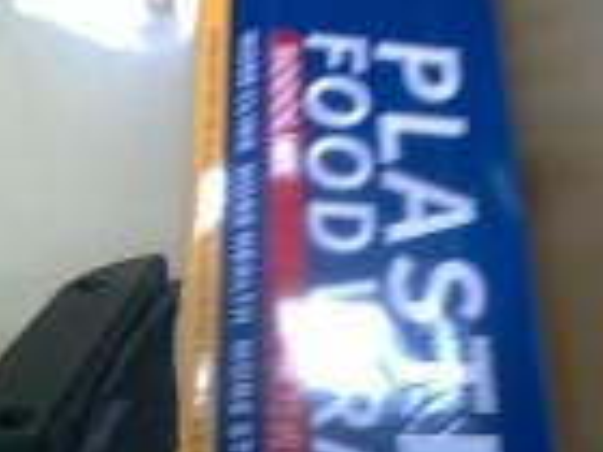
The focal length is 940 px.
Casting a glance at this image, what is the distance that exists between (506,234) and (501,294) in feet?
0.034

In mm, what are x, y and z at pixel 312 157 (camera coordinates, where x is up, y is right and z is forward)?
(10, 2, 145)

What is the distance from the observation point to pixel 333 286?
0.444 feet

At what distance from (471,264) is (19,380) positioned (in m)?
0.079

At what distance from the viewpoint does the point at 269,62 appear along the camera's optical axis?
15.3 cm

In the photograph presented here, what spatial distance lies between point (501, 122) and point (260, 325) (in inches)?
2.11

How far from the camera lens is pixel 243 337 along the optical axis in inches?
5.13

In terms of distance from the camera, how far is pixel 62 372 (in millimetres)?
78

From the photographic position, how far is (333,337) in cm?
13.1

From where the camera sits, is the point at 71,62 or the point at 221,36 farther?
the point at 71,62

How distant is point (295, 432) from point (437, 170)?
4.8cm

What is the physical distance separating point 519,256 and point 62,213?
154mm

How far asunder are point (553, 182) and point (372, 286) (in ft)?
0.118

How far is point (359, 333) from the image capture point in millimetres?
132

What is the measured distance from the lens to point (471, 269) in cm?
13.9

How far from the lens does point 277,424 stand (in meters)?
0.125

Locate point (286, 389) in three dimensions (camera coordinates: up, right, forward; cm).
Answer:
(-2.2, -0.2, 12.7)

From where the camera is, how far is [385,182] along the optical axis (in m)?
0.144

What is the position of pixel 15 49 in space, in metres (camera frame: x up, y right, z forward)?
(0.047, -0.075, 0.254)

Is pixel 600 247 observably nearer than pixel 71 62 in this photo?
Yes
